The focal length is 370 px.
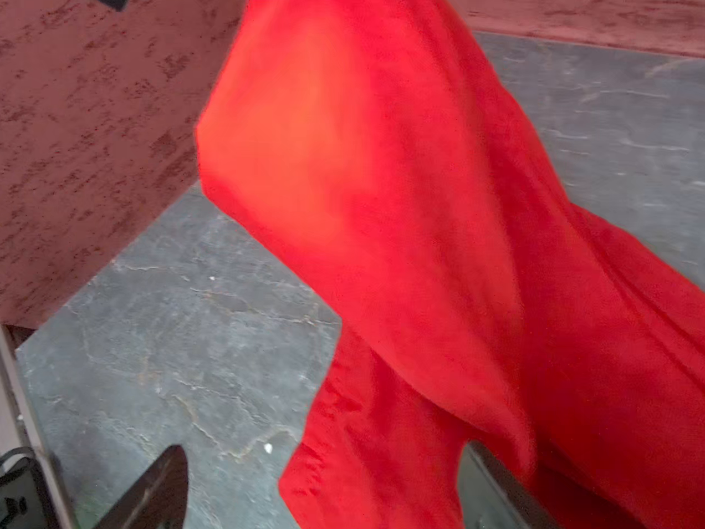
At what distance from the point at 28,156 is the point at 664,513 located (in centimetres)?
64.1

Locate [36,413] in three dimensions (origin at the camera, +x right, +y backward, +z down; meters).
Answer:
(-0.338, -0.373, 0.149)

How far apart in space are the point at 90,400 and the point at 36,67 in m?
0.352

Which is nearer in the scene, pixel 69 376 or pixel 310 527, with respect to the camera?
pixel 310 527

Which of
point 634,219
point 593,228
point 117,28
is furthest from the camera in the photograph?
point 117,28

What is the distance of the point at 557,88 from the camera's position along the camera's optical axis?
1.468ft

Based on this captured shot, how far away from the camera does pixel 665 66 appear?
0.429 metres

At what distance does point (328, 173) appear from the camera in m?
0.125

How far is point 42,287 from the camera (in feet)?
1.583

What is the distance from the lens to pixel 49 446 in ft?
1.147

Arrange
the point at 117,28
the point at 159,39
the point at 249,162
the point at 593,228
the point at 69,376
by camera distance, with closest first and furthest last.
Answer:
the point at 249,162
the point at 593,228
the point at 69,376
the point at 117,28
the point at 159,39

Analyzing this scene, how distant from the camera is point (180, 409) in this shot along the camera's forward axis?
0.340 m

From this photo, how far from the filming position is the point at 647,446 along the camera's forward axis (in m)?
0.232

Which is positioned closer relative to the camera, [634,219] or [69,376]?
[634,219]

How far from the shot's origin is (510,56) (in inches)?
19.71

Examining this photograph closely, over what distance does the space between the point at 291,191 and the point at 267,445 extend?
0.247m

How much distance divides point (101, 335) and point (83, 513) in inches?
6.76

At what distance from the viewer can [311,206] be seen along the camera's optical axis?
0.129m

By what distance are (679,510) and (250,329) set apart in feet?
1.052

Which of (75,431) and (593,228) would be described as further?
(75,431)

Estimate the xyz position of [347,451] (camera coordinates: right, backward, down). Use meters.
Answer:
(-0.005, -0.264, 0.121)

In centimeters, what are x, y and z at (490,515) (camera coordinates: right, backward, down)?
(2.7, -7.9, 4.7)

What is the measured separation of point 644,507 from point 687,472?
0.095 ft
